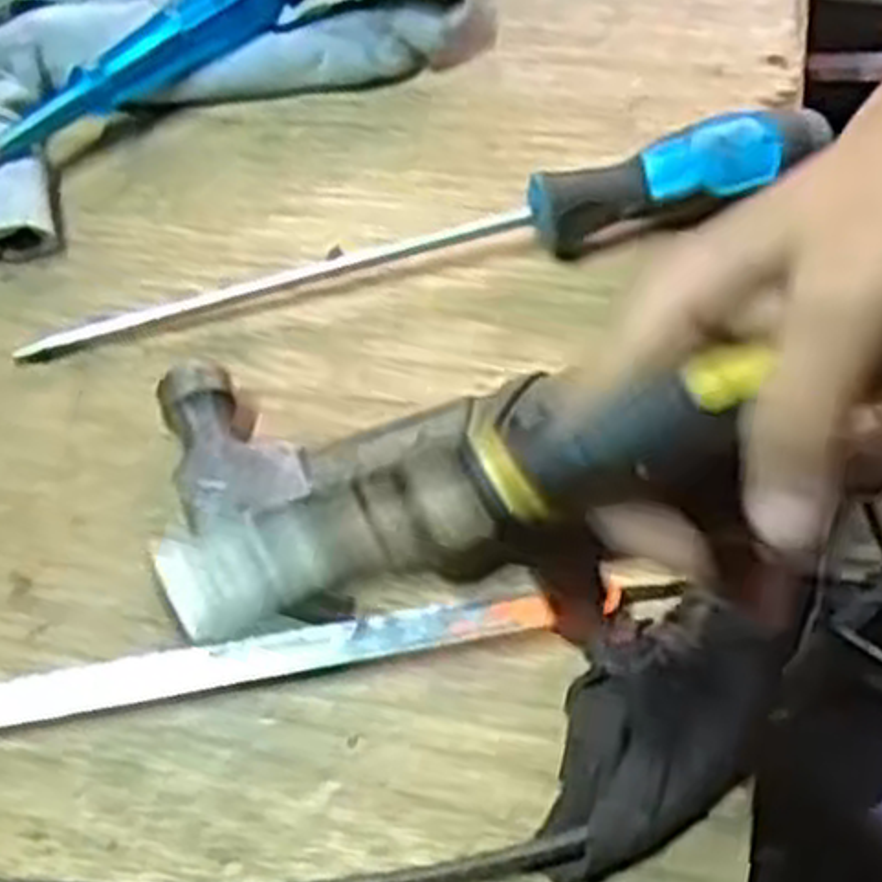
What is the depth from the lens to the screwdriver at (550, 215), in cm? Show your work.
Opposite edges: (45, 362), (819, 115)
True size parallel to the image plane ~ 29.6 cm
Size in pixels = sqrt((819 - 45)**2 + (362 - 115)**2) = 812 px
Focal length ~ 1440 px
Depth = focal length * true size / size in pixels = 1440 * 29.6 / 812 = 52.5 cm
